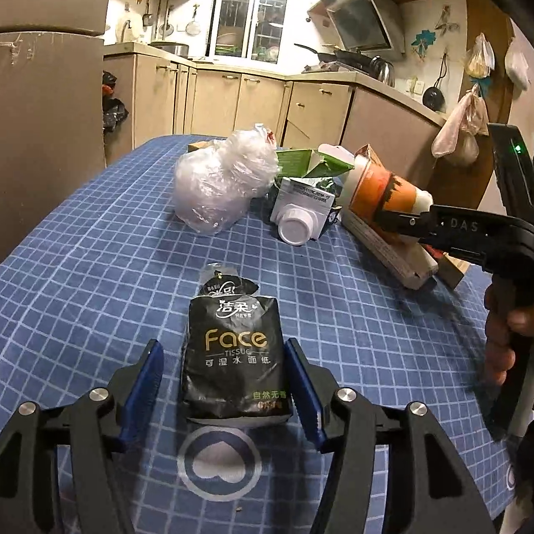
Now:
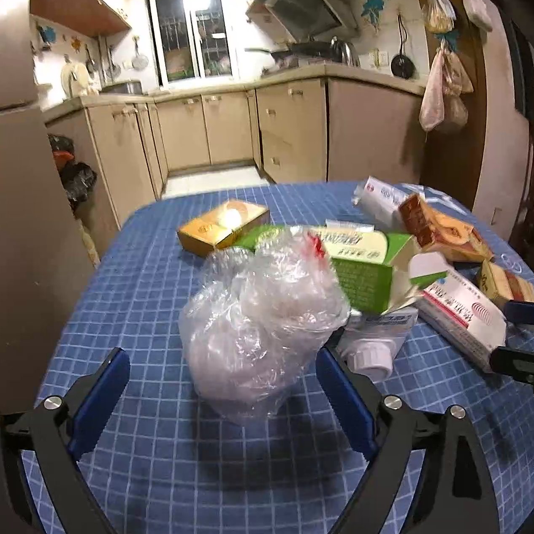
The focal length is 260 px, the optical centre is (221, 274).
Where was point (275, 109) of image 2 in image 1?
[305, 103]
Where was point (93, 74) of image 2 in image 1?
[146, 27]
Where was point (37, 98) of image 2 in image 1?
[103, 33]
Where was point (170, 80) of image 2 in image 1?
[217, 52]
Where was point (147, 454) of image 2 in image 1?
[121, 241]
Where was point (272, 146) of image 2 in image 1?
[292, 136]
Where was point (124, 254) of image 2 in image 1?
[143, 155]
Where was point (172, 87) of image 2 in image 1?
[216, 59]
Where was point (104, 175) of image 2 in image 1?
[134, 116]
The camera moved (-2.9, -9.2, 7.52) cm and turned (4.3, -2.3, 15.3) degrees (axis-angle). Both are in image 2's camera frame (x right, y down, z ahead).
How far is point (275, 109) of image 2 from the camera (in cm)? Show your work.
In image 1: (305, 103)
Lens distortion: too large to triangulate
Estimated depth ≈ 122.8 cm
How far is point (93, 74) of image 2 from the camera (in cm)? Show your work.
In image 1: (146, 27)
Lens distortion: too large to triangulate
Estimated depth ≈ 158.6 cm
